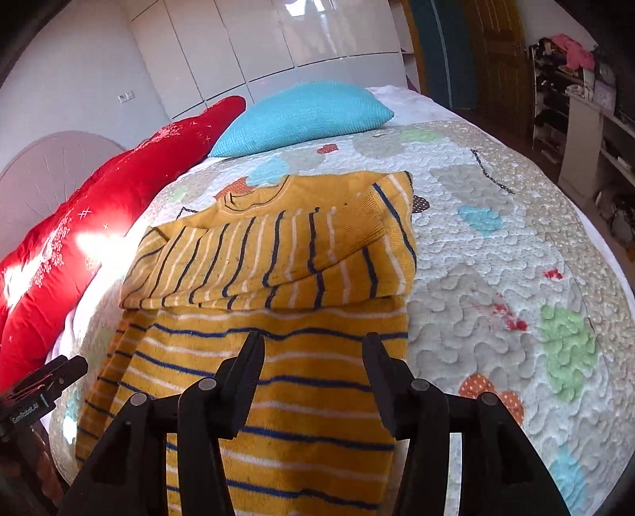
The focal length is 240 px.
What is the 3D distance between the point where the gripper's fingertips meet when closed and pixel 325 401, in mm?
50

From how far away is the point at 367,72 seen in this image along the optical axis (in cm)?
138.0

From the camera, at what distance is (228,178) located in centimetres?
46.7

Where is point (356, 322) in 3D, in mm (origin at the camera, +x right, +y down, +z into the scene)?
(33, 37, 184)

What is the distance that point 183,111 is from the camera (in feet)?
5.395

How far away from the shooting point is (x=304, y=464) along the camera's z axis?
11.2 cm

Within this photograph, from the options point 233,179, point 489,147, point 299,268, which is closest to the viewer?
point 299,268

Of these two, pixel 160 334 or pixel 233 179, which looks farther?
pixel 233 179

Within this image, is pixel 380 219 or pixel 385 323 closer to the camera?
pixel 385 323

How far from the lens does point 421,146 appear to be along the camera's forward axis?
1.147 feet

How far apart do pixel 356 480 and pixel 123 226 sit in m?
0.694

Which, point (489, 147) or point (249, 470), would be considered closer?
point (249, 470)

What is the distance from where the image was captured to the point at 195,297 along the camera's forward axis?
0.231 m

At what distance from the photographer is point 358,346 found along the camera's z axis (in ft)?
0.561

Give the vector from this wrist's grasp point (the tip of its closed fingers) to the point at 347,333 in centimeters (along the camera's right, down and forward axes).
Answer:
(2.4, 0.8, 5.0)

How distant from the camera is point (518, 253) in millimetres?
184

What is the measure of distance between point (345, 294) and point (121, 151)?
6.475 ft

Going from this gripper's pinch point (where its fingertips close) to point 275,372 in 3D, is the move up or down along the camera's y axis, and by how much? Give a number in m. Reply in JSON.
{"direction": "down", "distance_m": 0.036}

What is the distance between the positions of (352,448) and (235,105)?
4.248ft

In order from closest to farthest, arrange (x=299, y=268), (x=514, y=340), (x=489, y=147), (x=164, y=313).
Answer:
1. (x=514, y=340)
2. (x=299, y=268)
3. (x=164, y=313)
4. (x=489, y=147)

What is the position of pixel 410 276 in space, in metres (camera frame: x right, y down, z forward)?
(0.080, 0.003, 0.190)

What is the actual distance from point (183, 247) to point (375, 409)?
29.9 cm

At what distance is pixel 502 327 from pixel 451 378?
0.208ft

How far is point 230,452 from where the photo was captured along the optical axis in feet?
0.382

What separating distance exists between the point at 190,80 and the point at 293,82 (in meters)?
0.933

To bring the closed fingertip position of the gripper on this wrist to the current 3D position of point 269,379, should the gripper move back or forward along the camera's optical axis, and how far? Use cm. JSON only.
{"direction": "forward", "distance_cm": 3.7}

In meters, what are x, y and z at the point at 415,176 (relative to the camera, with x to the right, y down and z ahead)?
(0.147, -0.139, 0.309)
